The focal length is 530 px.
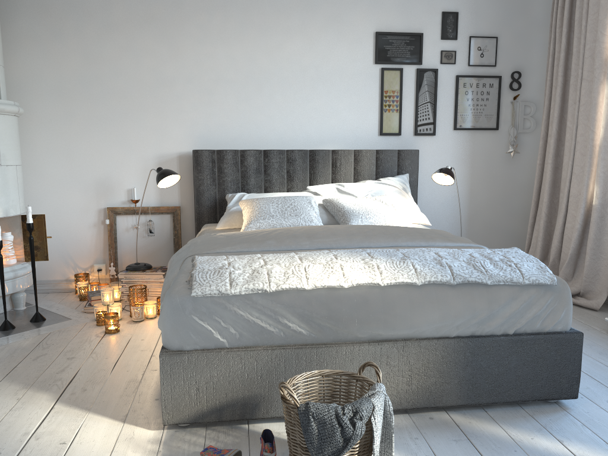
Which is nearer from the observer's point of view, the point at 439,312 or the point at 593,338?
the point at 439,312

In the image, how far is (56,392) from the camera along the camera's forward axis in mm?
2277

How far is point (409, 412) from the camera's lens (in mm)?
2099

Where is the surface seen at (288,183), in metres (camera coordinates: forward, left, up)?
(3.88, 0.11, 0.40)

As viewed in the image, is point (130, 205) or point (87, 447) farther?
point (130, 205)

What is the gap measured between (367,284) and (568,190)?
2.34 m

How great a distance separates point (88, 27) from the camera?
370cm

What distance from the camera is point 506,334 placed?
2062 millimetres

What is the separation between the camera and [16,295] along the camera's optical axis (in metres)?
3.44

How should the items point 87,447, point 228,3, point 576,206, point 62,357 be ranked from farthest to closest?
1. point 228,3
2. point 576,206
3. point 62,357
4. point 87,447

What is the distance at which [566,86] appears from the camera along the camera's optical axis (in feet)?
12.2

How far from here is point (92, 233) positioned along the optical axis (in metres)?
3.92

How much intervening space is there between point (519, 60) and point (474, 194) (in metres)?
1.09

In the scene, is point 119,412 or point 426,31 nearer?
point 119,412

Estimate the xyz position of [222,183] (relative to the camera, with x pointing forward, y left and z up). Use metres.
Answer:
(3.82, 0.59, 0.40)

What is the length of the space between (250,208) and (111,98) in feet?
4.68

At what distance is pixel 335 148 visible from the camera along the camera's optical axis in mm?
4048

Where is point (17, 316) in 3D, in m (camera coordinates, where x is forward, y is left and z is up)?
(3.33, 1.81, -0.50)

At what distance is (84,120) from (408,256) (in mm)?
2752

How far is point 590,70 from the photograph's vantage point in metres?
3.43

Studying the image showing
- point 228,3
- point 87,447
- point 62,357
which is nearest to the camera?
point 87,447

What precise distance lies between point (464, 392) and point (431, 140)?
2509 millimetres

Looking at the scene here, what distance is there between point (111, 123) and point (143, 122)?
0.74 feet
